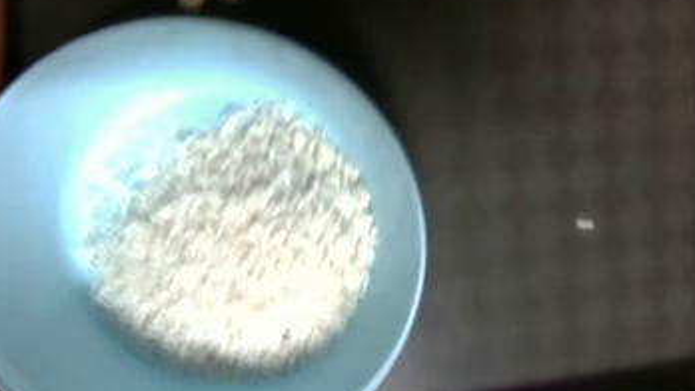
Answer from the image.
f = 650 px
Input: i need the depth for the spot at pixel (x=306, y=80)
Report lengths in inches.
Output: Depth: 7.0 inches.
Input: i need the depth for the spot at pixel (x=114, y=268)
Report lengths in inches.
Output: Depth: 8.2 inches.
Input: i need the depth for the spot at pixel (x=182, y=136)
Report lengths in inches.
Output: Depth: 8.1 inches.
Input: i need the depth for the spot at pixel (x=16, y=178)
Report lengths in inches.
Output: Depth: 7.2 inches.
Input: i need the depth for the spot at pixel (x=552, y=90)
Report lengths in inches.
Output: Depth: 8.7 inches.
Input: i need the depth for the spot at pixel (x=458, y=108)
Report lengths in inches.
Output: Depth: 8.6 inches.
